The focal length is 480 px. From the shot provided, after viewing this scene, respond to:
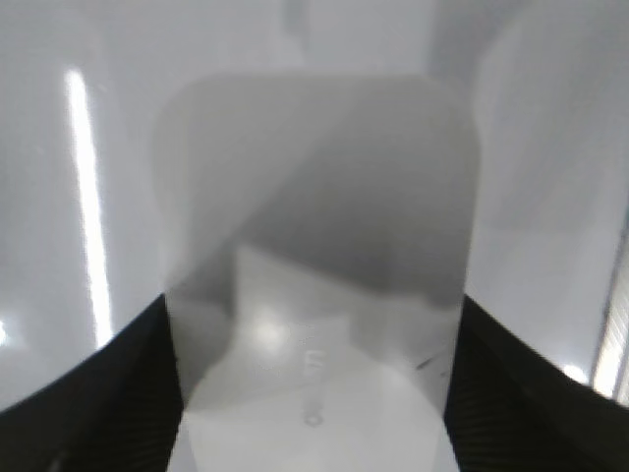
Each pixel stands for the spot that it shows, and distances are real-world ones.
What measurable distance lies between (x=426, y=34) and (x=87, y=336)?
0.219 metres

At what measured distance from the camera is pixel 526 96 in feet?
0.530

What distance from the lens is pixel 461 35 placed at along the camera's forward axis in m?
0.180

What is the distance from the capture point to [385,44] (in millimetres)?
184

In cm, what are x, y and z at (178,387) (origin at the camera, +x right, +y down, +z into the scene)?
(-3.1, 3.8, 10.8)

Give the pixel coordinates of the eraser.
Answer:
(314, 247)

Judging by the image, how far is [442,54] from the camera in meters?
0.183

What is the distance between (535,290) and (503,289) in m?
0.013

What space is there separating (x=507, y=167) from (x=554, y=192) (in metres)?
0.018

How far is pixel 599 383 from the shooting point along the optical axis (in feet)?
0.729

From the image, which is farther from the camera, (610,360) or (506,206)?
(610,360)

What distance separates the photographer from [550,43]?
0.154m

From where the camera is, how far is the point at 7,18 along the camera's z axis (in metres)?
0.200

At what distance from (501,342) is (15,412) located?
8.1cm

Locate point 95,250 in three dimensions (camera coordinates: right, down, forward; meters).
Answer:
(-0.106, 0.015, 0.233)

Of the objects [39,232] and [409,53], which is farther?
[39,232]

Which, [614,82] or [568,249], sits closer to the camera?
[614,82]

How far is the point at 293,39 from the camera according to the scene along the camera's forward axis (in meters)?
0.188
